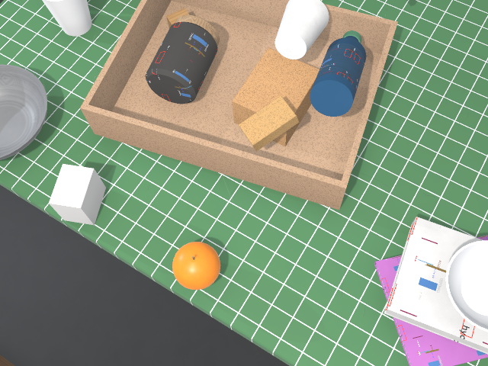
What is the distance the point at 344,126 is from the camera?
2.805ft

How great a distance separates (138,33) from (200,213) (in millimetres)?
318

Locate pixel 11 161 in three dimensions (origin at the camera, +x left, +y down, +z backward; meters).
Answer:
(0.361, -0.034, -0.854)

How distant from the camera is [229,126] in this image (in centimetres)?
86.3

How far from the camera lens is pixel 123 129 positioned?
0.813m

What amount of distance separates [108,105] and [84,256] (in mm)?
915

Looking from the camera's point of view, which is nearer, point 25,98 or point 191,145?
point 191,145

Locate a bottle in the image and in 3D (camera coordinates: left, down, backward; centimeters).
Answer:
(338, 75), at (-12.8, -14.5, -74.1)

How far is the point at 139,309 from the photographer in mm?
1594

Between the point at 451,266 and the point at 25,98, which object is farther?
the point at 25,98

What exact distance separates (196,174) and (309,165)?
0.562ft

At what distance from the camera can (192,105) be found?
0.882 meters

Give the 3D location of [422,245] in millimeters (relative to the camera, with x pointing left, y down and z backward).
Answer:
(-238, 83, -734)

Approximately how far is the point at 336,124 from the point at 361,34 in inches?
6.24

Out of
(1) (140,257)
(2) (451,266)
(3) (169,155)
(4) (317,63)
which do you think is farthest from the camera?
(4) (317,63)

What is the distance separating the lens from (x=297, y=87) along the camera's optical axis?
815 mm

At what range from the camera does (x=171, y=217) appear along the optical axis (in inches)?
31.63

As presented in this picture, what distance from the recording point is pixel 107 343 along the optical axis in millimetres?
1556
